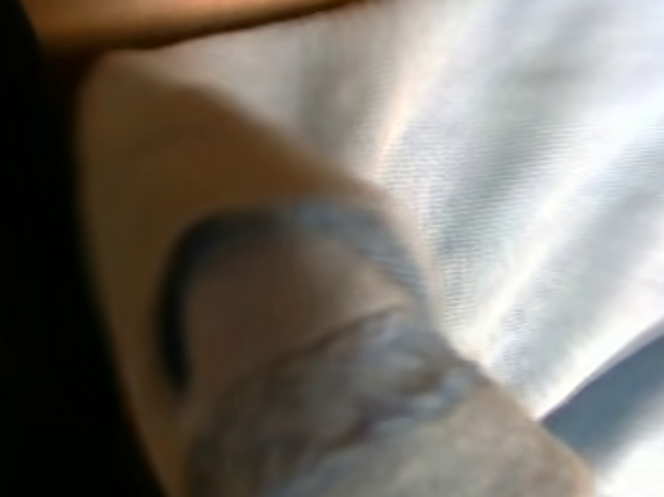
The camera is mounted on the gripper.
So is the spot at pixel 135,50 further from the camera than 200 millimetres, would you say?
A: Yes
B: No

B

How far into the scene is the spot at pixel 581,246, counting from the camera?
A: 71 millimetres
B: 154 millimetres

B

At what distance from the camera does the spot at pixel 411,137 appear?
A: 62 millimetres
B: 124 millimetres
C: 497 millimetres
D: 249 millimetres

B

